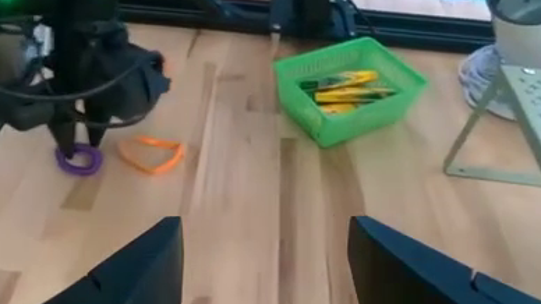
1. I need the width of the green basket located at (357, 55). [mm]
Width-wise, the green basket located at (357, 55) comes in at 158 millimeters.
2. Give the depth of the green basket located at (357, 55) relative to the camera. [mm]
The scene depth at the green basket located at (357, 55) is 589 millimeters.
